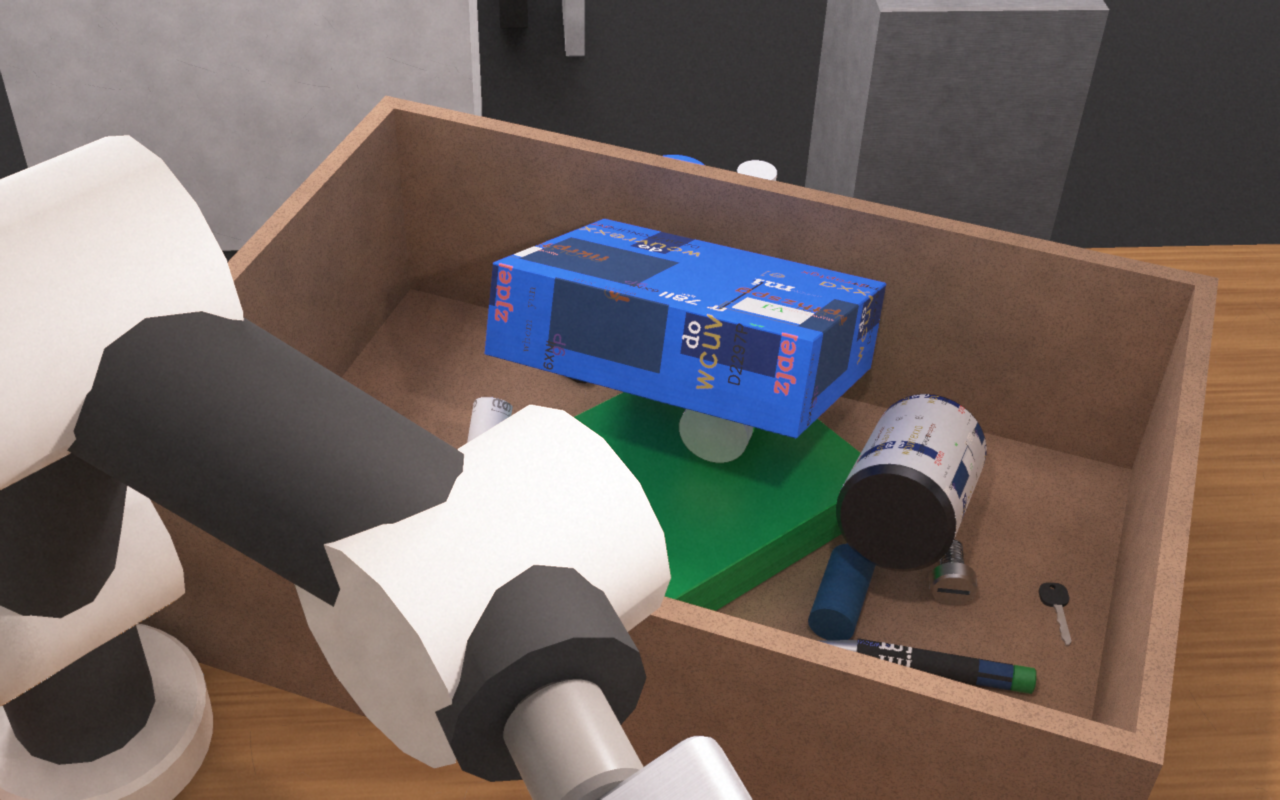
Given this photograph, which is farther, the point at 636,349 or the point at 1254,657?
the point at 1254,657

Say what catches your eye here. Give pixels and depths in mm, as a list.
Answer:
- can (912, 483): 901 mm
- cylinder (841, 594): 955 mm

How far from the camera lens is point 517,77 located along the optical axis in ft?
9.704

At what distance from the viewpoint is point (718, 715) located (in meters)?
0.794

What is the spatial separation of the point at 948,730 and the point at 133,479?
40.3 cm

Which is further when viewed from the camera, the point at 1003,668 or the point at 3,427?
the point at 1003,668

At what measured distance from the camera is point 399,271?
1193 millimetres

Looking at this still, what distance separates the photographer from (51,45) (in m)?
2.238

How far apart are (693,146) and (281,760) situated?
2.042 m

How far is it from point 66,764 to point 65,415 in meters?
0.377

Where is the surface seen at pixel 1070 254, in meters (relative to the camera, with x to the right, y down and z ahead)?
(0.284, -0.096, 1.000)

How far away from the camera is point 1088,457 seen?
1.097 meters

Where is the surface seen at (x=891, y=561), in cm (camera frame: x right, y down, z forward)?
(15.4, 9.9, 92.9)

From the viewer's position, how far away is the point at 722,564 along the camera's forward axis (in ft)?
3.134

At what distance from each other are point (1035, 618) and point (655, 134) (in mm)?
1955

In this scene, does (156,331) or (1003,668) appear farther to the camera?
(1003,668)

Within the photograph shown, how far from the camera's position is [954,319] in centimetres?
106.0

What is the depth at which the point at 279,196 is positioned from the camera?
8.017 feet
